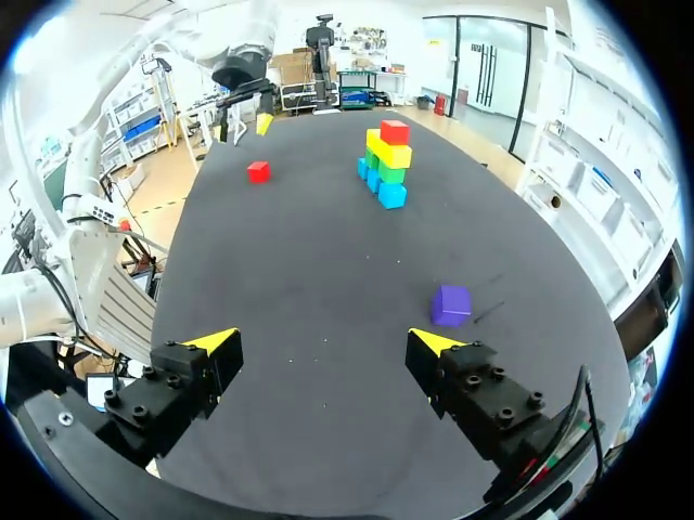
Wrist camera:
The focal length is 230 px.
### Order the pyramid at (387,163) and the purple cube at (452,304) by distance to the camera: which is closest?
the purple cube

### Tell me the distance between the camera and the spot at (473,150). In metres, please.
Around 2.273 metres.

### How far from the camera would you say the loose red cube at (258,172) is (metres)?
Roughly 0.382 metres from the viewpoint.

